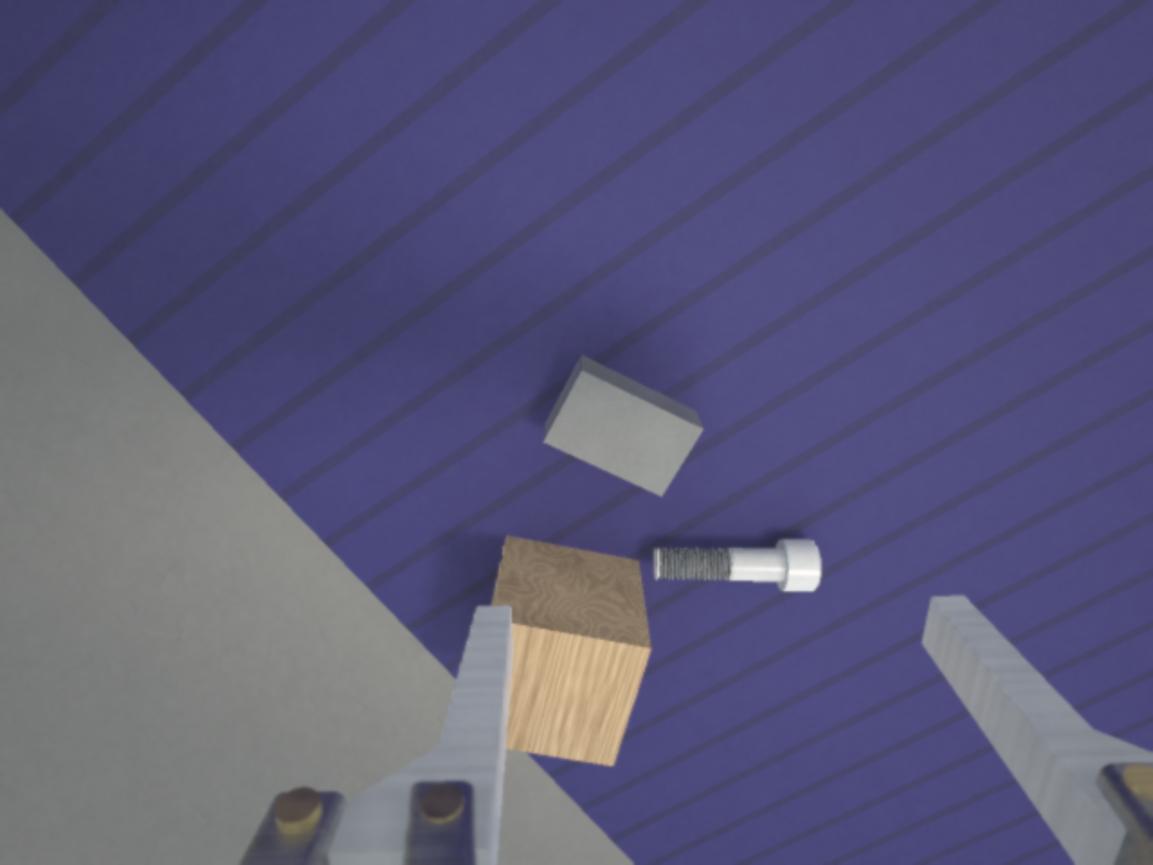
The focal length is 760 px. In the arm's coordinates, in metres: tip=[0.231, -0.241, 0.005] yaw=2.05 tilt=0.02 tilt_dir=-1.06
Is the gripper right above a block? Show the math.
Block: at (622, 426)
Going straight down, the gripper lands at: (659, 410)
Offset right in the picture ~ -0.010 m
Offset up in the picture ~ -0.004 m
Picture right, in the arm's axes = (cos(yaw), sin(yaw)) = (cos(2.05), sin(2.05)) = (-0.461, 0.887)
Picture up, in the arm's axes = (-sin(yaw), cos(yaw)) = (-0.887, -0.461)
Move = offset right * picture right + offset up * picture up = -0.010 * (-0.461, 0.887) + (-0.004) * (-0.887, -0.461) = (0.008, -0.007) m
New position = tip + move = (0.231, -0.241) + (0.008, -0.007) = (0.239, -0.248) m
Distance to move = sqrt(0.008**2 + (-0.007)**2) = 0.011 m
Lined up (within 0.02 m)? 0.011 < 0.02, so yes
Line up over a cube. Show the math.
Cube: at (571, 647)
Going straight down, the gripper lands at: (659, 410)
Offset right in the picture ~ -0.024 m
Offset up in the picture ~ -0.055 m
Picture right, in the arm's axes = (cos(yaw), sin(yaw)) = (cos(2.05), sin(2.05)) = (-0.461, 0.887)
Picture up, in the arm's axes = (-sin(yaw), cos(yaw)) = (-0.887, -0.461)
Move = offset right * picture right + offset up * picture up = -0.024 * (-0.461, 0.887) + (-0.055) * (-0.887, -0.461) = (0.060, 0.004) m
New position = tip + move = (0.231, -0.241) + (0.060, 0.004) = (0.291, -0.237) m
Distance to move = sqrt(0.060**2 + 0.004**2) = 0.060 m
Lined up before moving (within 0.02 m)? 0.060 >= 0.02, so no
